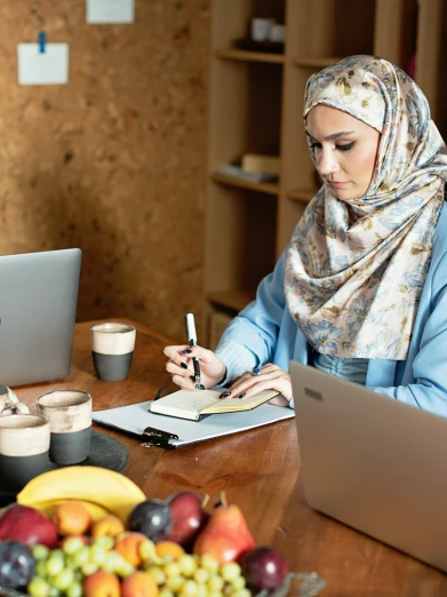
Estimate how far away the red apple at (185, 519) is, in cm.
122.1
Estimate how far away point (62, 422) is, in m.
1.483
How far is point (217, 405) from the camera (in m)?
1.795
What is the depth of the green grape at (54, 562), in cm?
110.7
